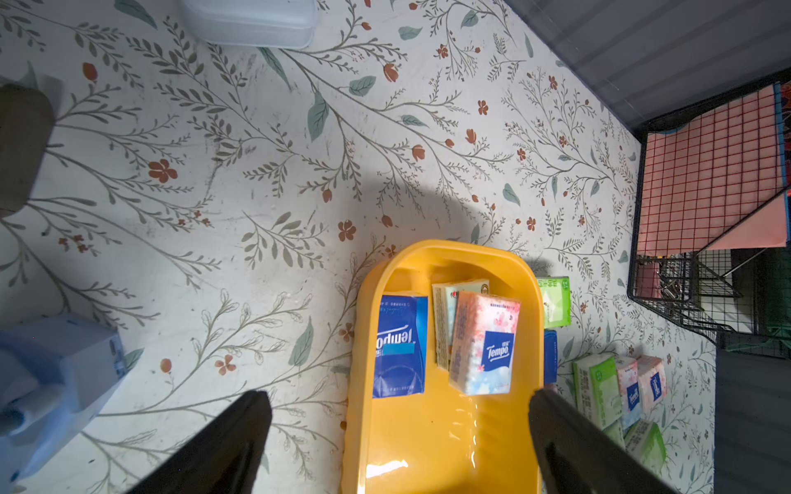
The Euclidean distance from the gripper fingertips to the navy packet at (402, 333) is 11.5 cm.
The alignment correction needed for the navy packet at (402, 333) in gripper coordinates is 0.6 cm right and 6.1 cm down.
